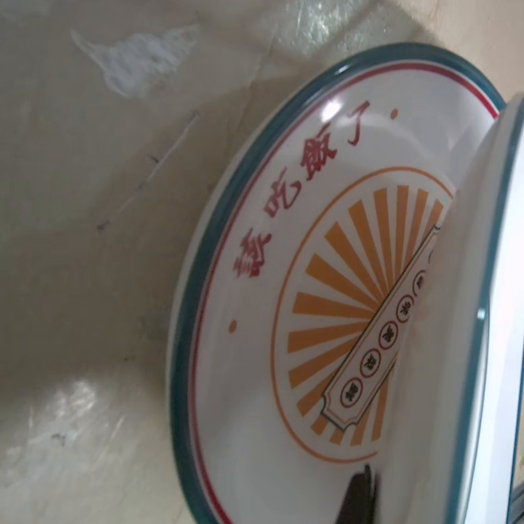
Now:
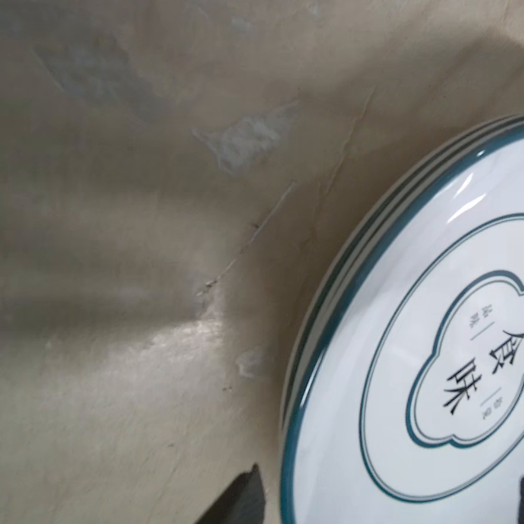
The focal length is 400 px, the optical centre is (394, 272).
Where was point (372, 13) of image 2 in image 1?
out of view
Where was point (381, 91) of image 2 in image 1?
[285, 31]
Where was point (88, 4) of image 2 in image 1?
out of view
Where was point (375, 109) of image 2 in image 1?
[280, 48]
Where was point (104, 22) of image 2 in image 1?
out of view
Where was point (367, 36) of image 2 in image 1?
out of view
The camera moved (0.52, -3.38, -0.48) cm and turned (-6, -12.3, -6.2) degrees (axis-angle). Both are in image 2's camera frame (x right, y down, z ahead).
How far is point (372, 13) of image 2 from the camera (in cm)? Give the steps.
Match in image 1: out of view, so can't triangulate
Depth by eye ≈ 12.0 cm
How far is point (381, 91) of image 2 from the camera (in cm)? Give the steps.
Match in image 1: (285, 31)
Lens distortion: small, but non-square pixels can throw off triangulation
Depth by eye ≈ 13.0 cm
